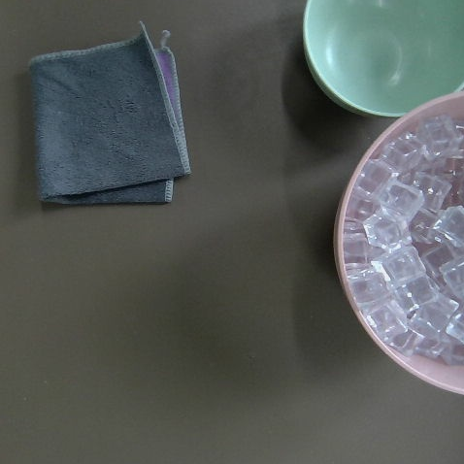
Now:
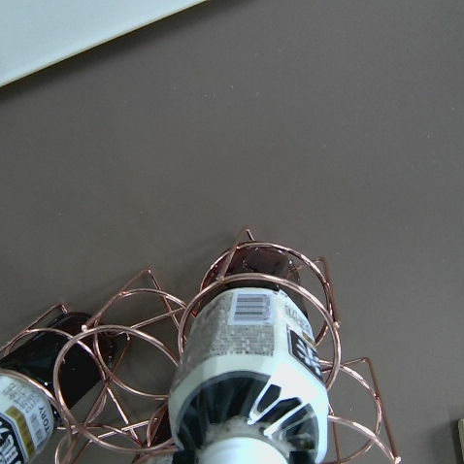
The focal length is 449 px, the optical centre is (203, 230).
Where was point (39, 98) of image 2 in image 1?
out of view
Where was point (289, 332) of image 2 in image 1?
out of view
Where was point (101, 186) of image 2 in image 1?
out of view
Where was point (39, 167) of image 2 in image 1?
out of view
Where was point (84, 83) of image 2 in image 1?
out of view
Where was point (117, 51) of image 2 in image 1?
out of view
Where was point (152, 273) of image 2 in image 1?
out of view
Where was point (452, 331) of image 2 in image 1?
out of view
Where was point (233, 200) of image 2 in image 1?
out of view
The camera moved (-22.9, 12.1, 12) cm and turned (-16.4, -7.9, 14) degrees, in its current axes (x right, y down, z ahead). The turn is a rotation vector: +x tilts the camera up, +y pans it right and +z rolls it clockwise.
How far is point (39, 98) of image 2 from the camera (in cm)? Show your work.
In image 1: out of view, so can't triangulate
Depth ~ 33.7 cm
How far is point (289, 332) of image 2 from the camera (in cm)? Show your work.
In image 1: out of view, so can't triangulate
Depth ~ 20.7 cm
